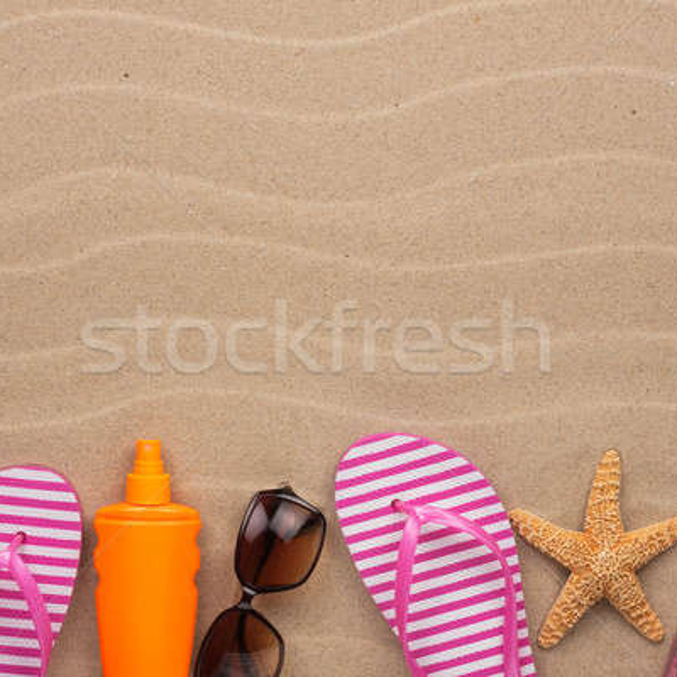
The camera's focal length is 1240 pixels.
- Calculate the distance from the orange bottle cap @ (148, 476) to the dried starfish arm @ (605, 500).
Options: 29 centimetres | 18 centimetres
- 29 centimetres
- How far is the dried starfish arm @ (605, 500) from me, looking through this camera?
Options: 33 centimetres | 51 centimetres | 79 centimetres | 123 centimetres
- 79 centimetres
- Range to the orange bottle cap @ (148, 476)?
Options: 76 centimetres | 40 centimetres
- 76 centimetres
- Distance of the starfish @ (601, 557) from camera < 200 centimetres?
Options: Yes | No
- Yes
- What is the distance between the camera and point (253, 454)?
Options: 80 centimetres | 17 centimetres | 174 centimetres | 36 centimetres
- 80 centimetres
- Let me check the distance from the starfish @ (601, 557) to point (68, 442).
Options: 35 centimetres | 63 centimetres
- 35 centimetres
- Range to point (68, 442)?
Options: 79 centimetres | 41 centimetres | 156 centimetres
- 79 centimetres
